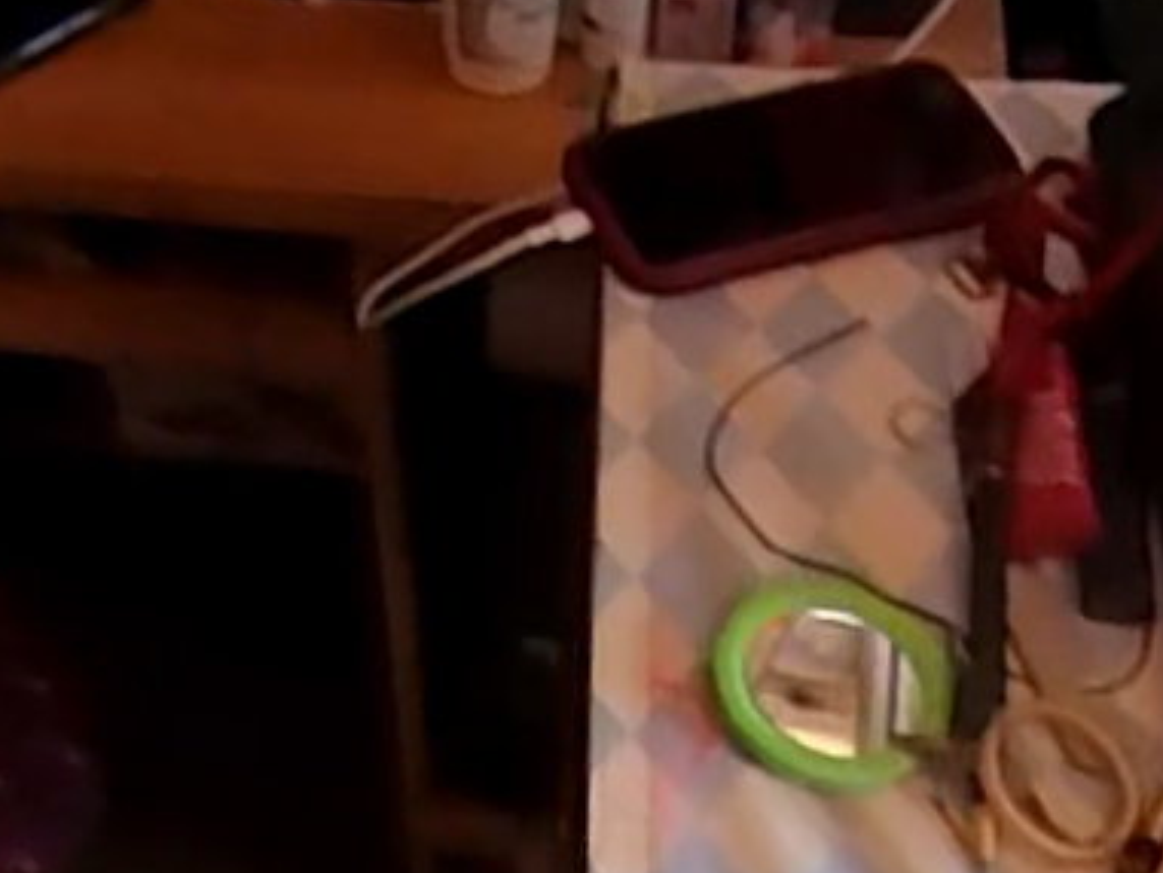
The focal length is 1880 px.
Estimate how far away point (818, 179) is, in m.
0.67
